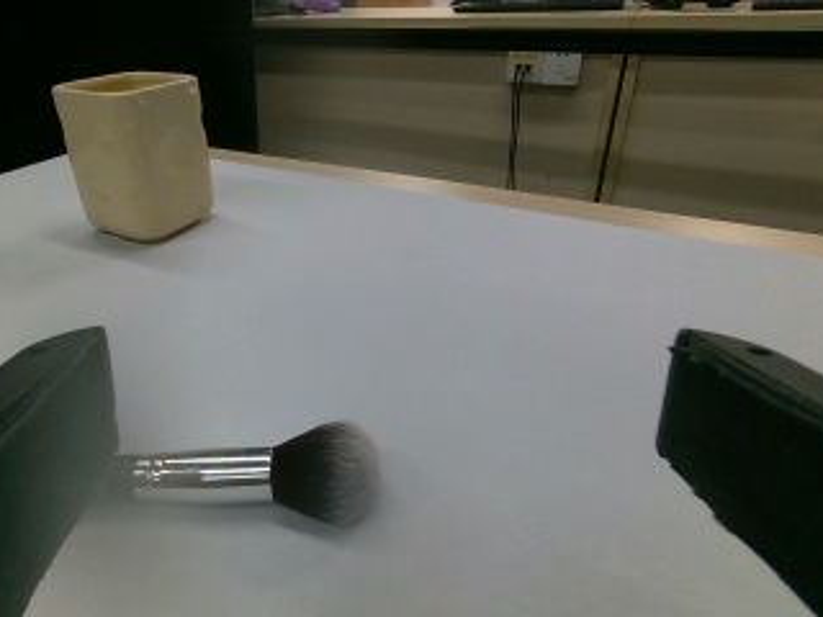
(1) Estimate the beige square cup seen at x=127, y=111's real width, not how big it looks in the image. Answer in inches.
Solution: approx. 3.9 in
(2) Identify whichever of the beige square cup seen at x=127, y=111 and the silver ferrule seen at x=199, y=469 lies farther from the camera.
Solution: the beige square cup
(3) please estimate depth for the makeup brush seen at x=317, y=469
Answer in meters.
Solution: approx. 0.191 m
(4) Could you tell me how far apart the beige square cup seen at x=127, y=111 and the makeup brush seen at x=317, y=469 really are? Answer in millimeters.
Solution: approx. 286 mm
